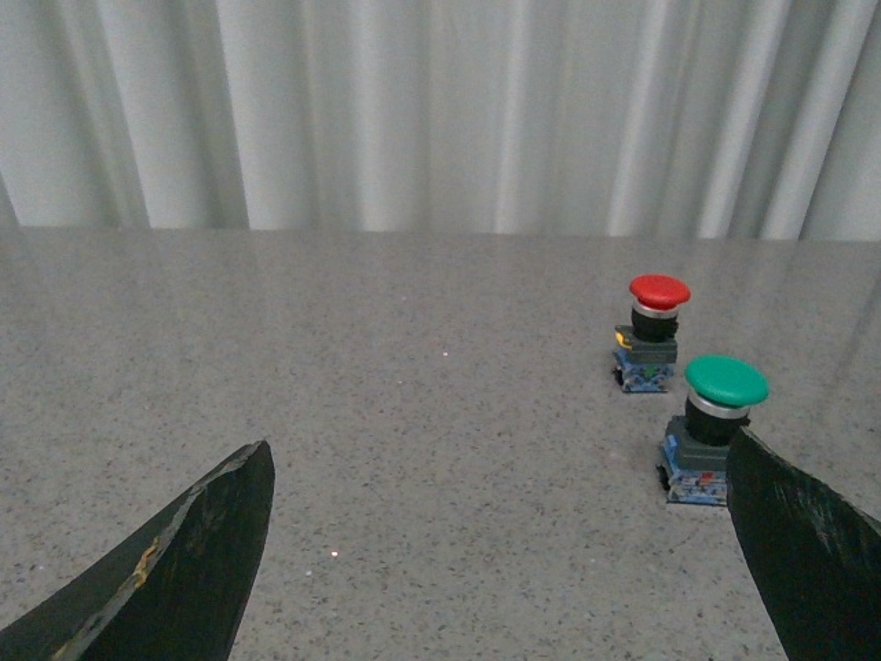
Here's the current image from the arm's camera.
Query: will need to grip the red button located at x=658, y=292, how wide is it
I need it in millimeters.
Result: 36
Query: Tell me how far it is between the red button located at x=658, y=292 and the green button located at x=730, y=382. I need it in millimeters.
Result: 105
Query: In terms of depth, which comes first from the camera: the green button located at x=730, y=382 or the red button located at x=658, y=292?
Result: green button
